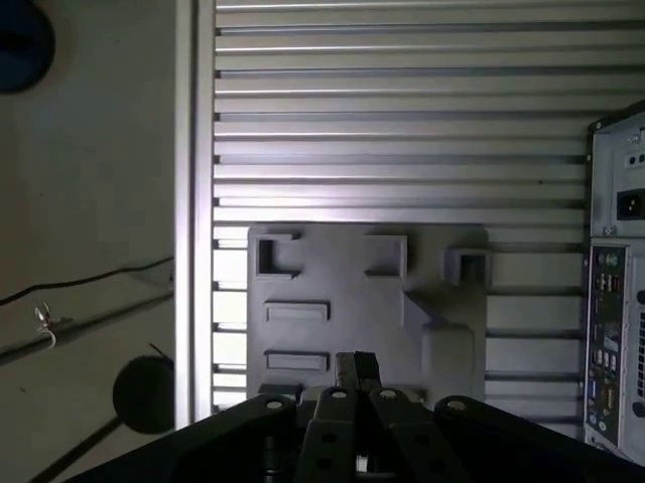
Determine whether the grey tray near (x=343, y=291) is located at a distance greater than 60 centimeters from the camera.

no

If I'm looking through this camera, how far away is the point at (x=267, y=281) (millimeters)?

365 millimeters

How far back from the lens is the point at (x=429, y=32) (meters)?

0.357 meters

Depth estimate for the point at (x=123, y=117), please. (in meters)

1.219 meters

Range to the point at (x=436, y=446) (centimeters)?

8.5 centimeters

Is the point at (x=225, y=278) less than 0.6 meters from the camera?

yes

